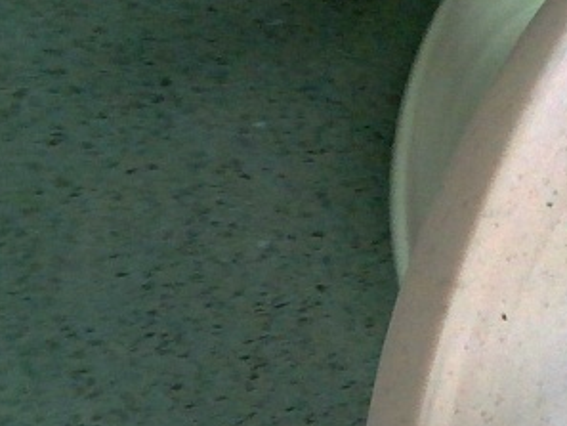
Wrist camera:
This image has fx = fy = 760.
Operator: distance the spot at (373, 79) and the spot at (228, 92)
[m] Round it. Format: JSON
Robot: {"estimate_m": 0.05}
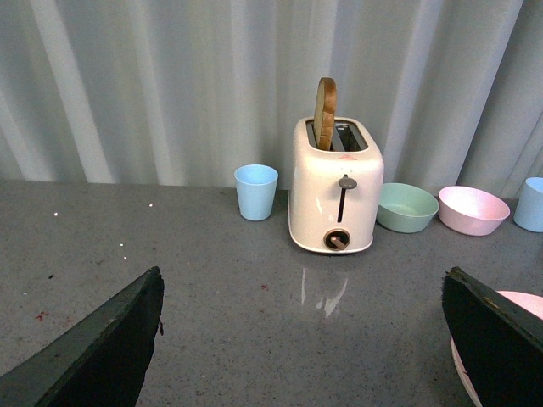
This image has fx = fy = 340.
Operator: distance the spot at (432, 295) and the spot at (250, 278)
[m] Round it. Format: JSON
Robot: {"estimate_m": 0.26}
